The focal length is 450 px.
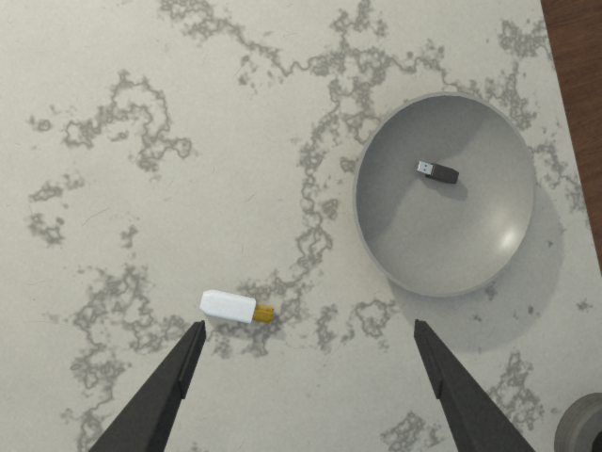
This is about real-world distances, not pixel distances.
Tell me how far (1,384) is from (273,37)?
0.320m

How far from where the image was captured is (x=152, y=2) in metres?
0.322

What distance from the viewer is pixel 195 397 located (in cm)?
35.0

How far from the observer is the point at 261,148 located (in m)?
0.347

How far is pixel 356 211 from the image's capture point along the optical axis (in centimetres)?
33.5

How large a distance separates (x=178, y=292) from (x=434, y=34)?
0.293m

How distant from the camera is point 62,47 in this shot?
0.310m

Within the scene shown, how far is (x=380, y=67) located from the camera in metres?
0.364

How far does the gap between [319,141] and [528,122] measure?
0.194m

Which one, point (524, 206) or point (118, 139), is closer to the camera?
point (118, 139)

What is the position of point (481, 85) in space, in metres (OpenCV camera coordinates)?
(0.155, -0.121, 0.386)

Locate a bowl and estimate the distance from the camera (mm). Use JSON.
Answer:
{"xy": [440, 217], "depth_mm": 383}

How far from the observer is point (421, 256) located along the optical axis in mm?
377

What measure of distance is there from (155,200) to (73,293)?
0.290 ft

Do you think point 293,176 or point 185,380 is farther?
point 293,176

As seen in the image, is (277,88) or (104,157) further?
(277,88)

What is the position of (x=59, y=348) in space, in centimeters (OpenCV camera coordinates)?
(-17.4, 8.9, 32.5)

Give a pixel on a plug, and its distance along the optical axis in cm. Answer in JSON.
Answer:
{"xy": [234, 307], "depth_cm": 33.9}

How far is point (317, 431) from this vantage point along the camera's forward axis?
0.376 metres
